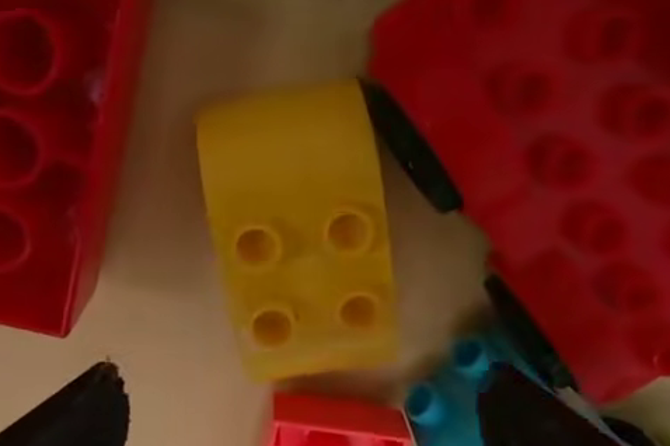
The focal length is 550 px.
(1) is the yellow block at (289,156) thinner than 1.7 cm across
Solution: No.
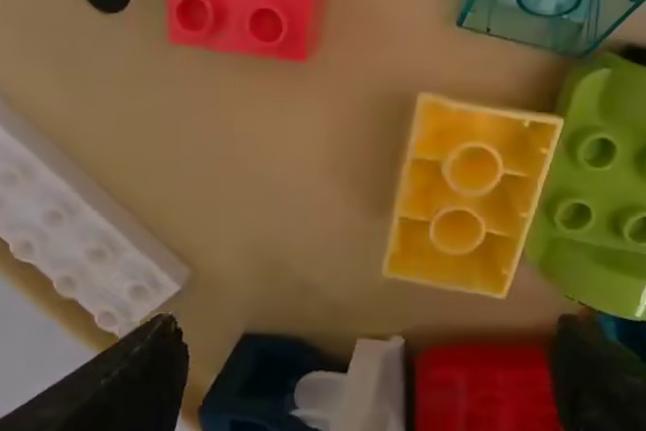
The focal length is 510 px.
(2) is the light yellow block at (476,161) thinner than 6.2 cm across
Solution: Yes.
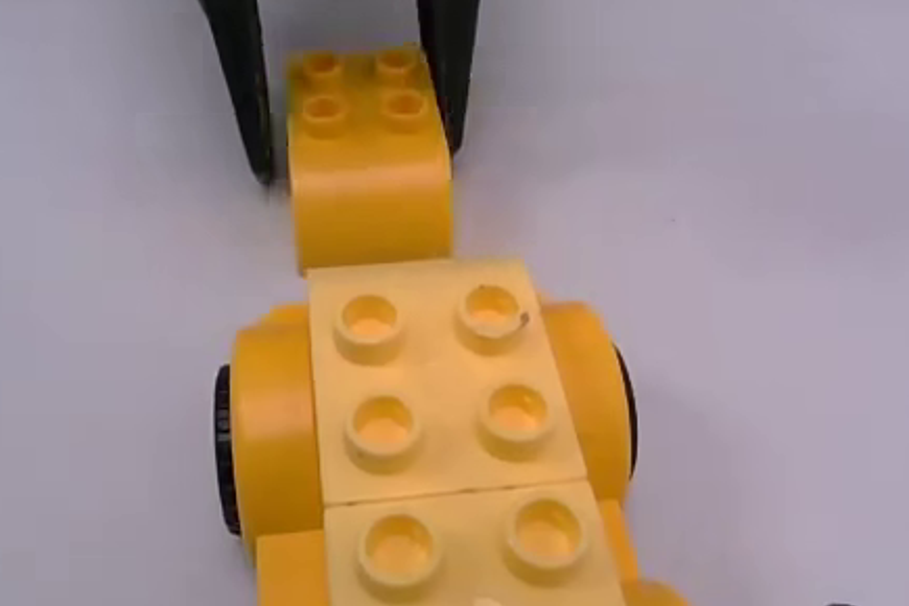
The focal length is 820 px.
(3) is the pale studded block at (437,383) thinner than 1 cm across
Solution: No.
